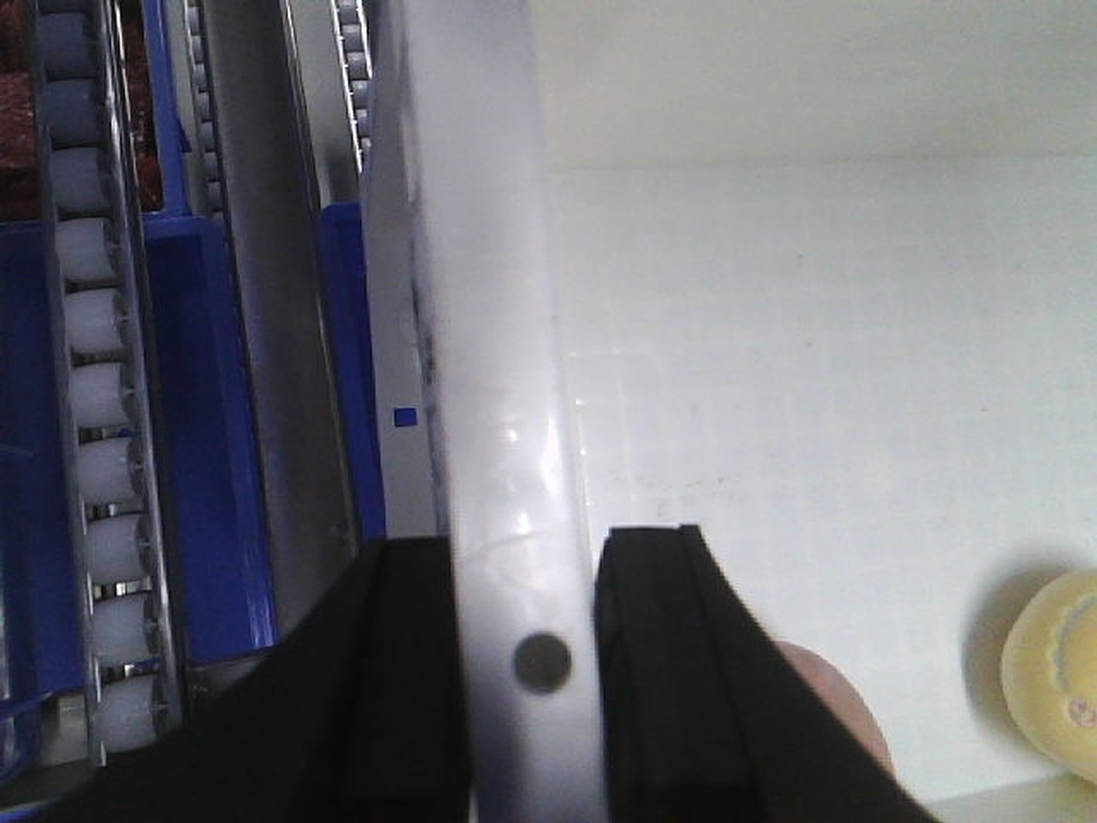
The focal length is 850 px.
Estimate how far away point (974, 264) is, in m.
0.361
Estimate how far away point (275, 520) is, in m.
0.368
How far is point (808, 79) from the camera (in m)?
0.277
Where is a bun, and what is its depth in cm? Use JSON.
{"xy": [1056, 678], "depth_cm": 31.0}
